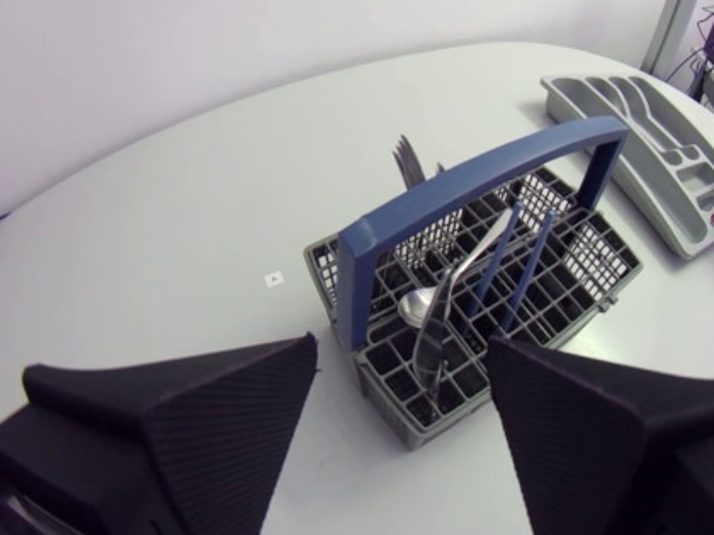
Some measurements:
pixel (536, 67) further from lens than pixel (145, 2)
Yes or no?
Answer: Yes.
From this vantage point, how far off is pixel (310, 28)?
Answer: Roughly 56.0 cm.
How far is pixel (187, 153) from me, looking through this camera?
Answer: Roughly 52.5 cm.
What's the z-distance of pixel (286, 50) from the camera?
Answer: Roughly 57.6 cm.
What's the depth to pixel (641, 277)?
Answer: Roughly 36.2 cm.
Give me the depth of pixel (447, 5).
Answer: Roughly 61.4 cm.
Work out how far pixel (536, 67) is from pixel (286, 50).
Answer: Roughly 48.6 cm.
